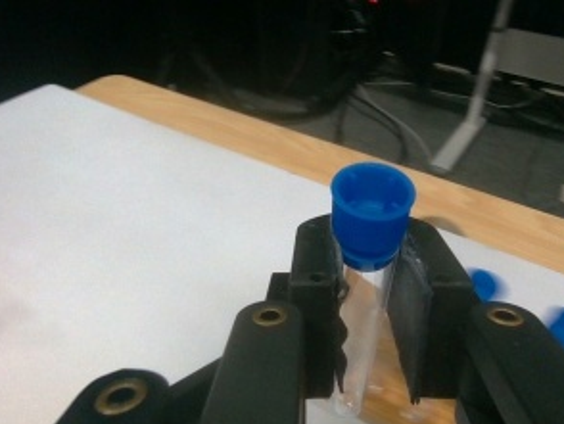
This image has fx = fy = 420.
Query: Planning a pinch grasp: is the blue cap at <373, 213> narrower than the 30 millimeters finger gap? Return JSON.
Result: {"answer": true}
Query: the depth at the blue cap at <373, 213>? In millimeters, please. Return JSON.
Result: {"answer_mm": 75}
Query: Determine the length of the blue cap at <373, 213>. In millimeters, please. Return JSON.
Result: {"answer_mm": 20}
